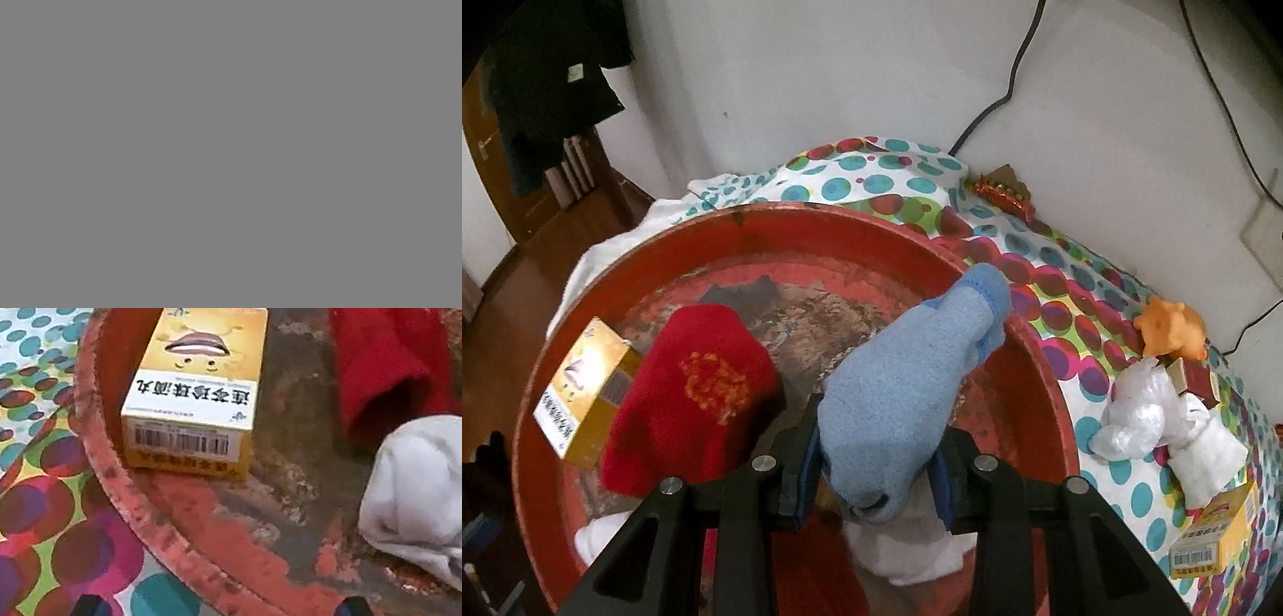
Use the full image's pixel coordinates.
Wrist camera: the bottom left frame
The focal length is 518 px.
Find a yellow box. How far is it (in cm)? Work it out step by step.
Position in the image: (197, 392)
Edges: (132, 378), (258, 395)
Span in the image = √((258 - 132)² + (395 - 378)²) = 127 px
Real span ≈ 5.1 cm
Distance from the camera = focal length · real span / span in the image = 518 · 5.1 / 127 = 20.8 cm
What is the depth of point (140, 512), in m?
0.154
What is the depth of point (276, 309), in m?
0.296
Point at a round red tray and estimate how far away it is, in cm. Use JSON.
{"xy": [231, 586], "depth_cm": 13.8}
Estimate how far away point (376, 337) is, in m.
0.198
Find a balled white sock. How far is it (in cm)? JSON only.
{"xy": [441, 501], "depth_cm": 15.9}
